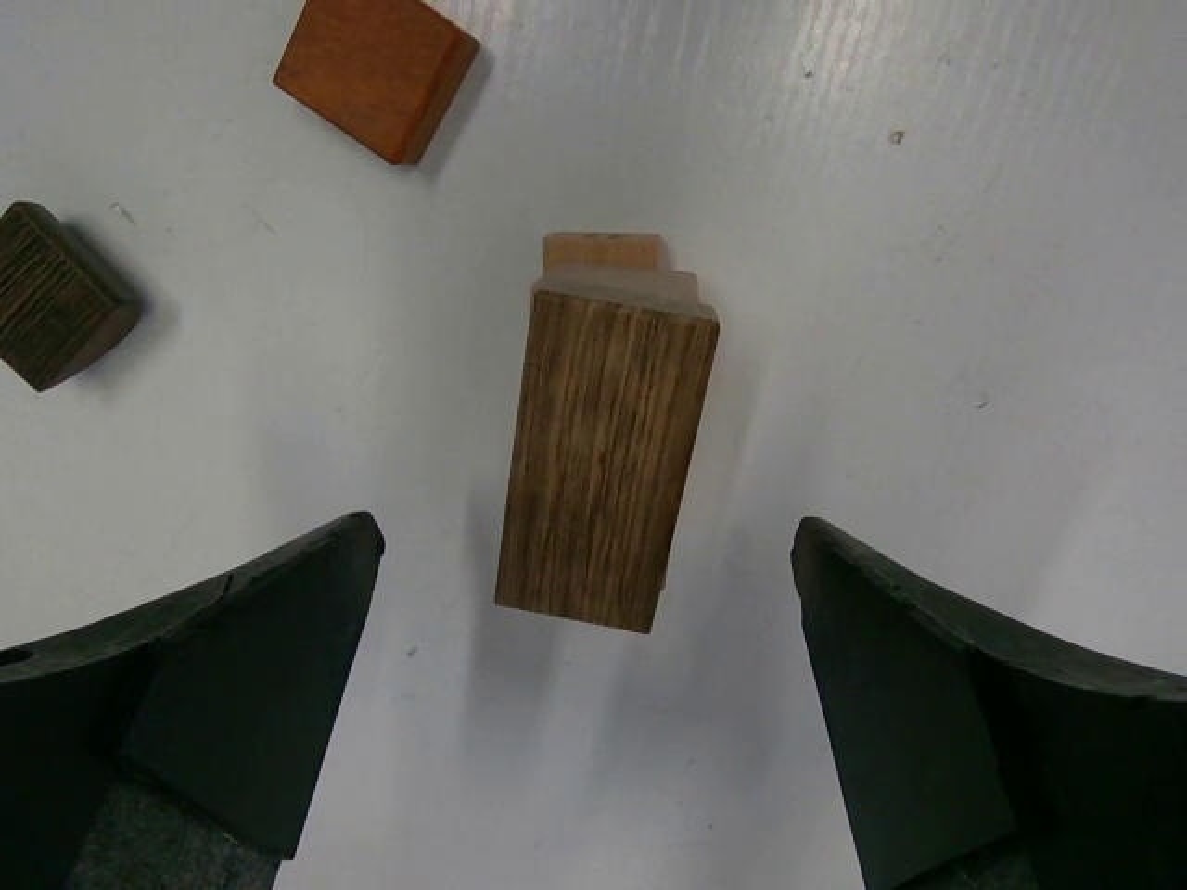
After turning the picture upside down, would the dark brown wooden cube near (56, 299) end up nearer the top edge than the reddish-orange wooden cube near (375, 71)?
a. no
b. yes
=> b.
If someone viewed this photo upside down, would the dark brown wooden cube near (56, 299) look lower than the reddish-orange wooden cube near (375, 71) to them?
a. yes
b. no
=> b.
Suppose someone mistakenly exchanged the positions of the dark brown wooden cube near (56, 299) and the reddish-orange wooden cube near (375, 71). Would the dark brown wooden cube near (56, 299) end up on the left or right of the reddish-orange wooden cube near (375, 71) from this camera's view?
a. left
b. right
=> b.
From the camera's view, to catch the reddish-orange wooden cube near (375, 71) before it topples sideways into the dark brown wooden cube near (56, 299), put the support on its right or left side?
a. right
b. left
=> b.
